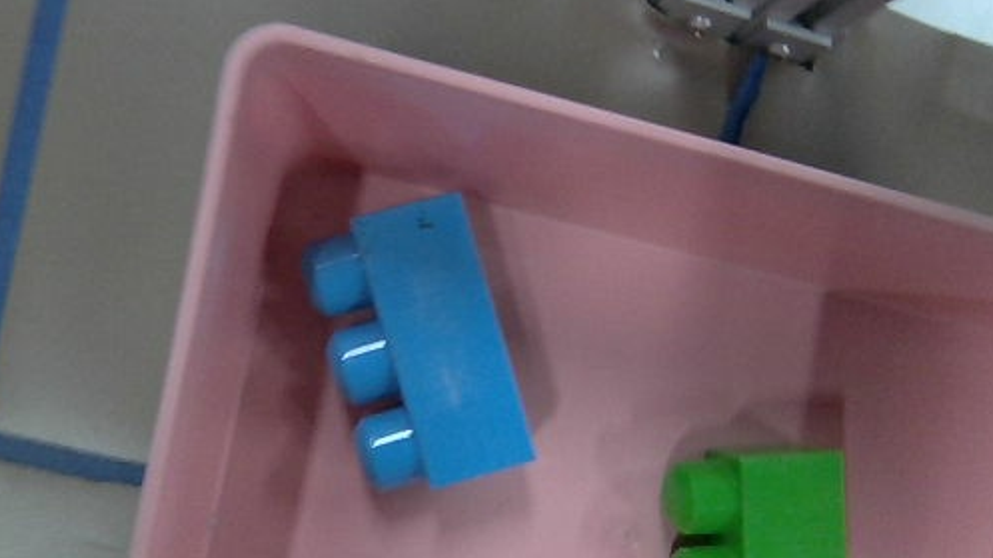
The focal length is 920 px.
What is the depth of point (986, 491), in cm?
38.7
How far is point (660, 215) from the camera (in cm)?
32.3
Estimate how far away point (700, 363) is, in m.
0.371
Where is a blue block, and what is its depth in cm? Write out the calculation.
Pixel: (432, 351)
Endpoints: (376, 214), (455, 480)
Apparent size = √((455 − 376)² + (480 − 214)²) = 277 px
Physical size ≈ 9.5 cm
Depth = focal length × physical size / apparent size = 920 × 9.5 / 277 = 31.6 cm
